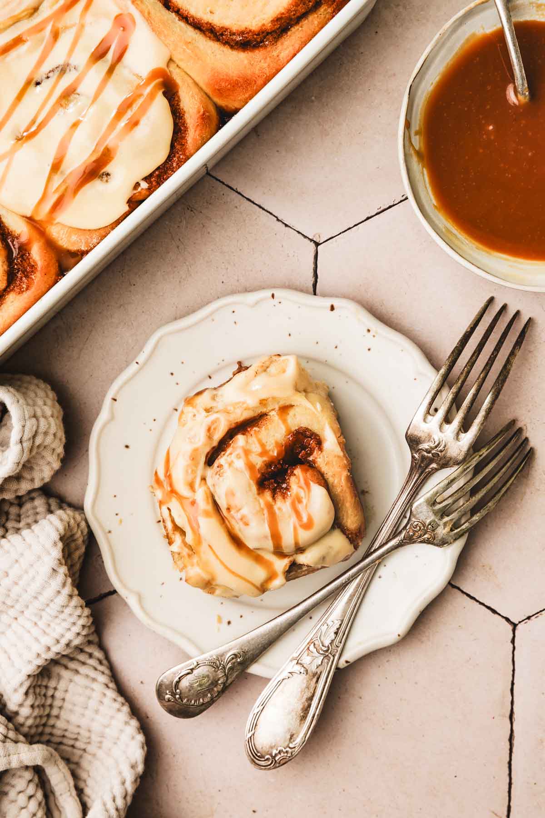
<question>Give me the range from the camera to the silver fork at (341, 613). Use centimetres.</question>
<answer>I'd estimate 31.4 centimetres.</answer>
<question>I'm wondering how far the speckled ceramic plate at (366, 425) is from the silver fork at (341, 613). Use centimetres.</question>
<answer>About 7.3 centimetres.</answer>
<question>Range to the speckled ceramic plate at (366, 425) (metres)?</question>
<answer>Approximately 0.327 metres.</answer>
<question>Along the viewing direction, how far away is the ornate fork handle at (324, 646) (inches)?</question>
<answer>Somewhere near 12.4 inches.</answer>
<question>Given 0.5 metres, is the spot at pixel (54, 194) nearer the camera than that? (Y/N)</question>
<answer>Y</answer>
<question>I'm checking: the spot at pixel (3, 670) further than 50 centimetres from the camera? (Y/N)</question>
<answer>N</answer>
